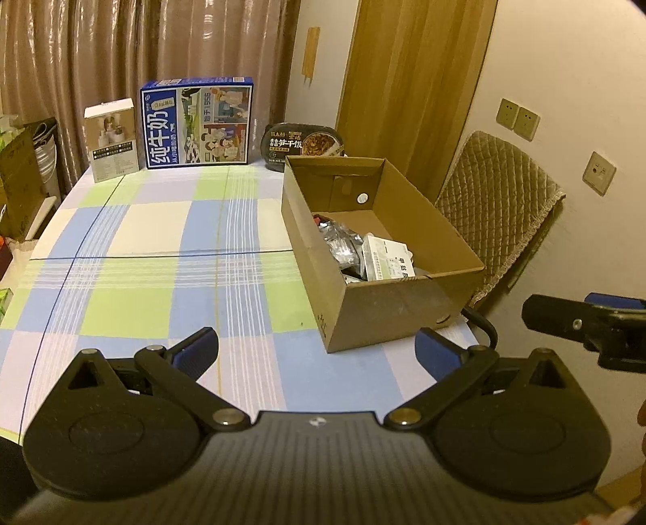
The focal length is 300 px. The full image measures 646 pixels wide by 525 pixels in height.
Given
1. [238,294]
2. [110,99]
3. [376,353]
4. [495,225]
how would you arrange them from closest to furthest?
[376,353] < [238,294] < [495,225] < [110,99]

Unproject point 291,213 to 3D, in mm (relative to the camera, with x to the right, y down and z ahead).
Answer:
(-45, -75, 510)

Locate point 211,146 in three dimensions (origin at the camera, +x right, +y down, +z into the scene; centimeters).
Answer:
(-26.8, -28.0, 69.4)

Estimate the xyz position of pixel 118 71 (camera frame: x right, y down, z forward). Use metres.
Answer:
(-1.023, -0.957, 1.075)

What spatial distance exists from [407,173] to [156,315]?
95.2 cm

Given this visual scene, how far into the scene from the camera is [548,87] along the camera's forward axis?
57.4 centimetres

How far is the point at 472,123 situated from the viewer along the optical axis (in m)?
0.914

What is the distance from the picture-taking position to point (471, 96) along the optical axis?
34.37 inches

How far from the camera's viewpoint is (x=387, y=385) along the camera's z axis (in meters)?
0.354

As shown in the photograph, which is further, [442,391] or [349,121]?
[349,121]

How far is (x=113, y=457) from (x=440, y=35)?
1.075 metres

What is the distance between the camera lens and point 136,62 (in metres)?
1.069

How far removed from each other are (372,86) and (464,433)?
3.039 ft

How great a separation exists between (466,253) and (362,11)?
28.10 inches

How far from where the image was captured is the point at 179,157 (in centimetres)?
68.7

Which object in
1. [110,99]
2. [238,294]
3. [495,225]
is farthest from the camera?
[110,99]

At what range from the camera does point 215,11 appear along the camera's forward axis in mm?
1058

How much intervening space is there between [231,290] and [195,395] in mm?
392

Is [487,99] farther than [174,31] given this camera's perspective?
No

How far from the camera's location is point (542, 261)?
27.93 inches

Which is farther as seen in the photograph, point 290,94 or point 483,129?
point 290,94

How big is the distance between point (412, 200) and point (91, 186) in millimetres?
746

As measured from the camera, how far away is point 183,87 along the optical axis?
56.7 cm
